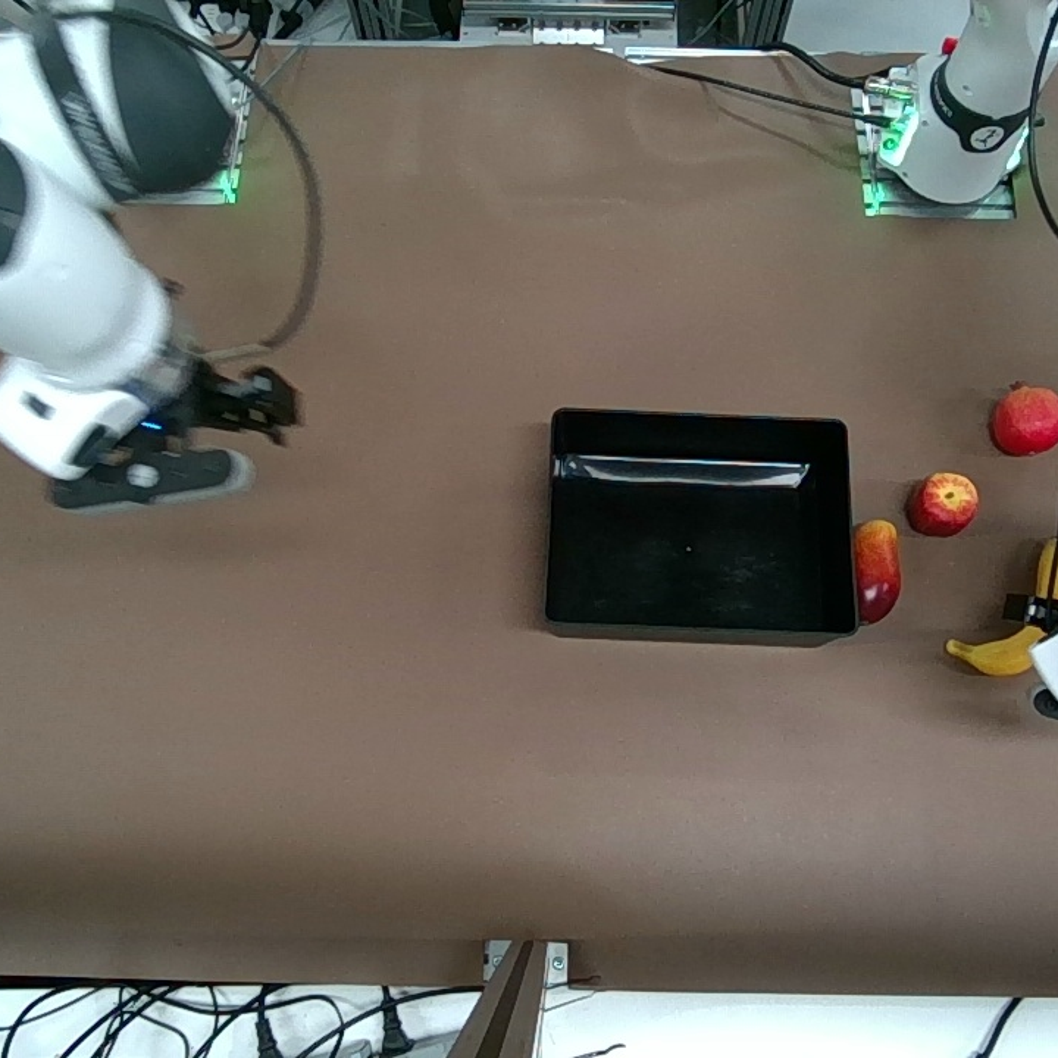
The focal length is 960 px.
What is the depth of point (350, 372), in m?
1.19
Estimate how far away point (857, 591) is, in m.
1.01
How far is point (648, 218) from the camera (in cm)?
124.3
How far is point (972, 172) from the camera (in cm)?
121.1
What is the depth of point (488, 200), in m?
1.24
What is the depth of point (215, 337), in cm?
119.3
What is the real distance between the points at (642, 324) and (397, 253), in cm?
32.9
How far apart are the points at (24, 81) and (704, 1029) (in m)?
0.96
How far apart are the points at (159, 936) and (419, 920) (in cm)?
26.3
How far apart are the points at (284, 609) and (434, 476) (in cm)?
22.9
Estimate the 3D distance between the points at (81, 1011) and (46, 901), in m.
0.11
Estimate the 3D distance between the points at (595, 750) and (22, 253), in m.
0.75
